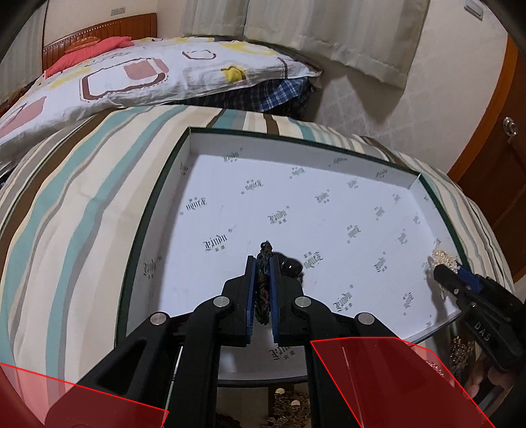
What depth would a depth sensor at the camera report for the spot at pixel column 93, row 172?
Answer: 16.9 centimeters
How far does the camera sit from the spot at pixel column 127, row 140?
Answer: 21.6 centimeters
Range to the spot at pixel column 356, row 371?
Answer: 4.5 centimeters
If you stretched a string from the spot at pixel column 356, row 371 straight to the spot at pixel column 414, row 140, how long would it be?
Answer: 89.7 centimeters
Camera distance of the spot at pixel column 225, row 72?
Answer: 50.7 centimeters
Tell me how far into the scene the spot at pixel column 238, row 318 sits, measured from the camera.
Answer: 6.7 centimeters
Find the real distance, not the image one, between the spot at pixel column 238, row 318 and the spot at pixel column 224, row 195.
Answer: 13.1 centimeters
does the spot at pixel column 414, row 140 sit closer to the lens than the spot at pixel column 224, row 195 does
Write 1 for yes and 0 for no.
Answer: 0
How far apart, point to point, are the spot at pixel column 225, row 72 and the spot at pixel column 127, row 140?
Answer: 44.6 centimeters
